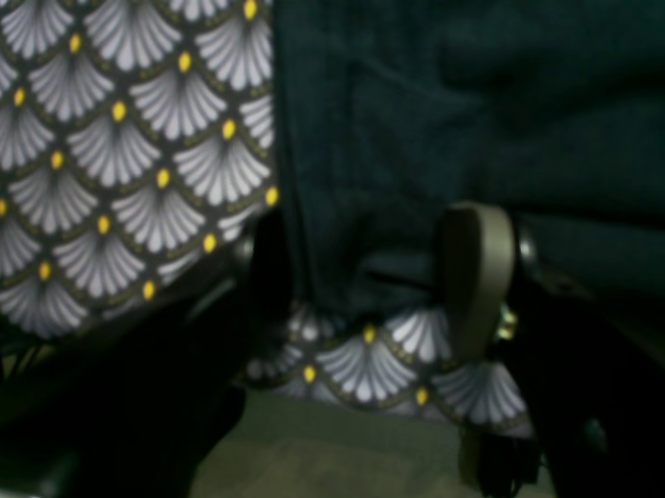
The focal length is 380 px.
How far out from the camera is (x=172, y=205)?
137mm

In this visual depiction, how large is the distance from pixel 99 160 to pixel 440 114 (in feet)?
0.39

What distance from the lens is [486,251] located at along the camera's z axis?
0.262ft

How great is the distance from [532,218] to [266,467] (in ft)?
3.41

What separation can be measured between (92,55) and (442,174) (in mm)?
127

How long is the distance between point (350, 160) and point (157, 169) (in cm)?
7.1

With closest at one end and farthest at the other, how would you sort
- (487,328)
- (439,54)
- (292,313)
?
(487,328)
(439,54)
(292,313)

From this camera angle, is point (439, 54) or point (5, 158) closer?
point (439, 54)

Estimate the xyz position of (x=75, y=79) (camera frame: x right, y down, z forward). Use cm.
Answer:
(-8.8, -5.9, 14.0)

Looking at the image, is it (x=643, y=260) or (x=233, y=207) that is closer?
(x=643, y=260)

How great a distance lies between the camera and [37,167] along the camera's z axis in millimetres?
145

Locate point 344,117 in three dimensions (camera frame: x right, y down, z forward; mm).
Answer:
(4, -39, 111)

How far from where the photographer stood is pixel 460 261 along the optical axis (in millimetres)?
90

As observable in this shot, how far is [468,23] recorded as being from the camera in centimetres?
10.8

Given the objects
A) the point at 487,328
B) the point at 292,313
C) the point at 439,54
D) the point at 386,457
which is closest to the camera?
the point at 487,328

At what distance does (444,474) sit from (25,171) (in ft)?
3.23

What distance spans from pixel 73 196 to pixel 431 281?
5.05 inches

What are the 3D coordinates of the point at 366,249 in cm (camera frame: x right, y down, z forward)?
(1.0, 0.0, 10.8)

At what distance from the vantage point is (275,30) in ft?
0.41

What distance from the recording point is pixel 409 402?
4.76 inches

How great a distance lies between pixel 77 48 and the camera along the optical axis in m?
0.14

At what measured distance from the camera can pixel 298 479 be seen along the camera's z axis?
3.065 ft
